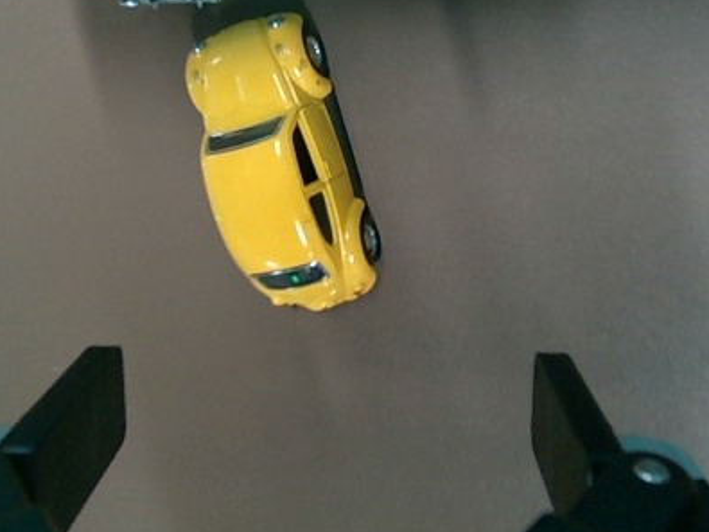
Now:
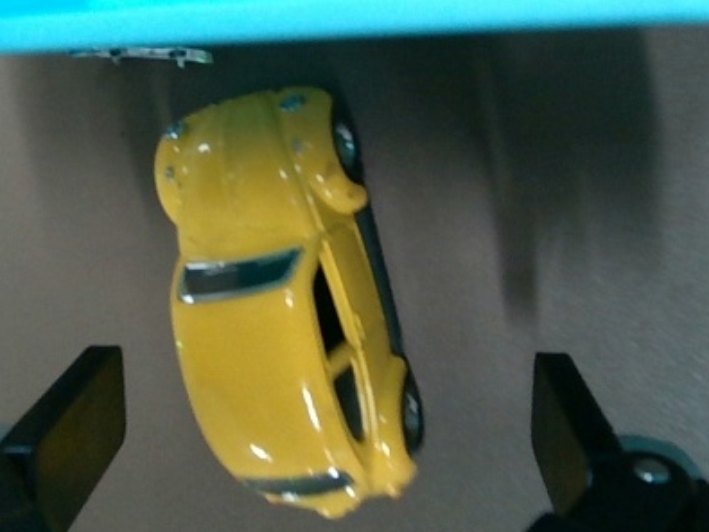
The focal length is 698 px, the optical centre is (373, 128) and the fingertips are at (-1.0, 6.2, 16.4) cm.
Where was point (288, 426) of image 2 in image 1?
[280, 234]
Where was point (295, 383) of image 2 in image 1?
[283, 202]
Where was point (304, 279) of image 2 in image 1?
[286, 133]
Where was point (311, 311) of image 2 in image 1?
[292, 153]
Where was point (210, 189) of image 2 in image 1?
[223, 82]
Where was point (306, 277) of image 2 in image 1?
[288, 132]
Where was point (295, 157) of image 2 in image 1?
[278, 56]
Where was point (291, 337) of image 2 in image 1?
[279, 170]
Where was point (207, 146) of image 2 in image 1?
[220, 56]
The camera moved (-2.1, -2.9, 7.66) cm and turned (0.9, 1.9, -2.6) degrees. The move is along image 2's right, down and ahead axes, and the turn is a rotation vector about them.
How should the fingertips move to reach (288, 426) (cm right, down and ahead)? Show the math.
In image 1: (280, 234)
Lens distortion: small
Without the rotation = (280, 234) rotated by (-0.9, -1.9, 2.6) degrees = (251, 241)
Shift in y = 241 - 426 = -185 px
Pixels from centre = 241 - 128 = 113 px
Depth = (focal length · move down - pixels from centre · move ahead) / shift = (698 · (-2.9) - 113 · 7.66) / (-185) = (-2024.2 - 865.58) / (-185) = -2889.78 / (-185) = 15.6 cm
Right of the camera = (x - centre x) · depth / focal length = (288 - 373) · 15.6 / 698 = -1.9 cm
Down from the camera = (y - centre y) · depth / focal length = (426 - 128) · 15.6 / 698 = 6.7 cm
Offset = (right, down, depth) - fingertips = (-1.9, 6.7, 15.6) - (-1.0, 6.2, 16.4) = (-0.9, 0.5, -0.8) cm
Would the fingertips close on that exact spot? yes
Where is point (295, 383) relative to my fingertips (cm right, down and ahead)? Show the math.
In image 1: (283, 202)
Lens distortion: small
Without the rotation = (283, 202) rotated by (-0.9, -1.9, 2.6) degrees = (256, 209)
Shift in y = 209 - 383 = -174 px
Pixels from centre = 209 - 128 = 81 px
Depth = (focal length · move down - pixels from centre · move ahead) / shift = (698 · (-2.9) - 81 · 7.66) / (-174) = (-2024.2 - 620.46) / (-174) = -2644.66 / (-174) = 15.2 cm
Right of the camera = (x - centre x) · depth / focal length = (295 - 373) · 15.2 / 698 = -1.7 cm
Down from the camera = (y - centre y) · depth / focal length = (383 - 128) · 15.2 / 698 = 5.6 cm
Offset = (right, down, depth) - fingertips = (-1.7, 5.6, 15.2) - (-1.0, 6.2, 16.4) = (-0.7, -0.6, -1.2) cm
Would the fingertips close on that exact spot? yes
